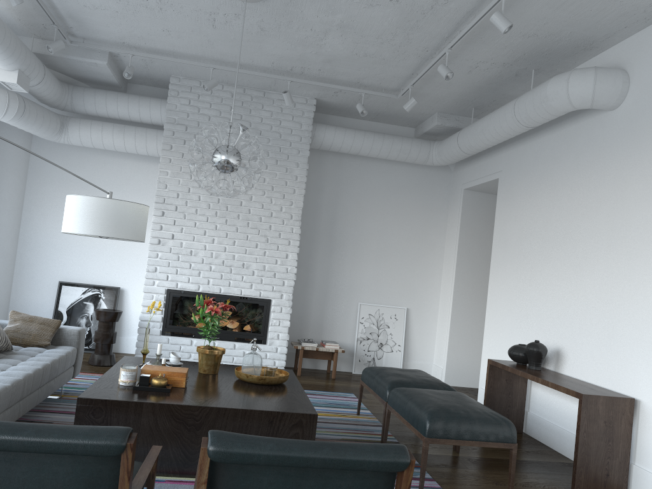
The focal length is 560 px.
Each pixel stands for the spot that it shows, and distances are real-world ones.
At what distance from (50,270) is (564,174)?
5.63 metres

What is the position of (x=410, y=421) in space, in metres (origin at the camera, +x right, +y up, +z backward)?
(0.53, -1.12, -3.58)

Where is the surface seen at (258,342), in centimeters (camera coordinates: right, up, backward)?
(-77, -111, -642)

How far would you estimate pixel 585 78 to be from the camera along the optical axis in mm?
4235

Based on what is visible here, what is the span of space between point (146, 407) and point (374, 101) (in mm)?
4513

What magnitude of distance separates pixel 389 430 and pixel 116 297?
12.2 feet

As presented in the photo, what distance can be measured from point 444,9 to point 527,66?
4.17 ft

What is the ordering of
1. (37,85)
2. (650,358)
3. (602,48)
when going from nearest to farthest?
(650,358)
(602,48)
(37,85)

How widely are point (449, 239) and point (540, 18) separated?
3.57 m

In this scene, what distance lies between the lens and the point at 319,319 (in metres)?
7.11

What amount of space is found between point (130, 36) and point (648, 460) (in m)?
5.42

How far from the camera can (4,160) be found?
6317 millimetres

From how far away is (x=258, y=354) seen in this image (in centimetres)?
398

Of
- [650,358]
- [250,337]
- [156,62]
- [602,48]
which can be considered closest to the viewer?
[650,358]

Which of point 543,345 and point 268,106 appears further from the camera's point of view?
point 268,106

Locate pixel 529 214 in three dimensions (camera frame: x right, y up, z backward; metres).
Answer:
(1.94, 0.28, -5.39)

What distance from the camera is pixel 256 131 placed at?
646cm

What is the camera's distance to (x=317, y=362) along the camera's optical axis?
23.2 feet

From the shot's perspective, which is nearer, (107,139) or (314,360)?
(107,139)

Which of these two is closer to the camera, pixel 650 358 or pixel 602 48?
pixel 650 358

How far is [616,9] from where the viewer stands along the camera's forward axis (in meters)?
3.88

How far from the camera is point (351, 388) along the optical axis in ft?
20.1

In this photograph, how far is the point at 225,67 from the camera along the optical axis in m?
5.72
